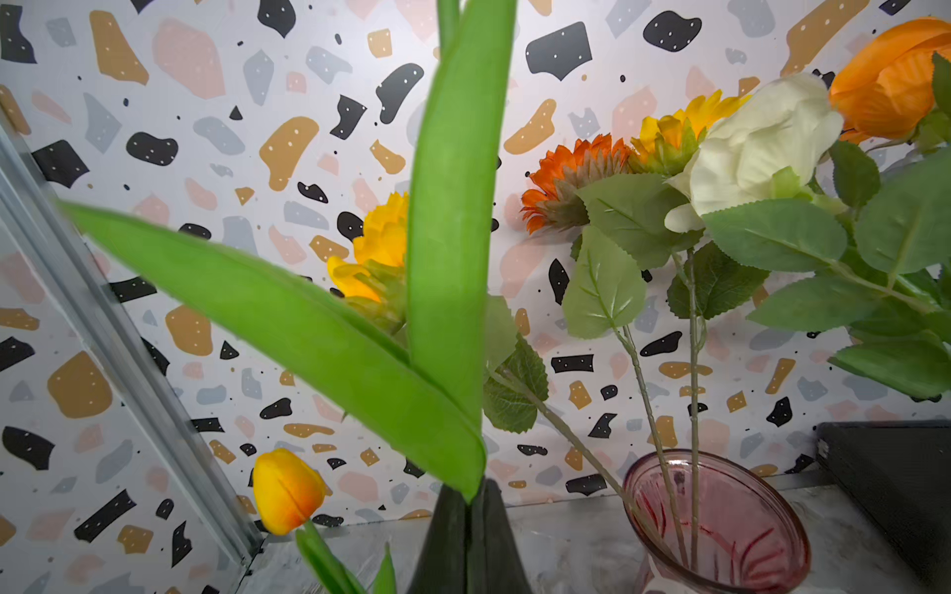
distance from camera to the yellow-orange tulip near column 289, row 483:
18.6 centimetres.
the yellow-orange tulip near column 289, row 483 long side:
4.3 centimetres.
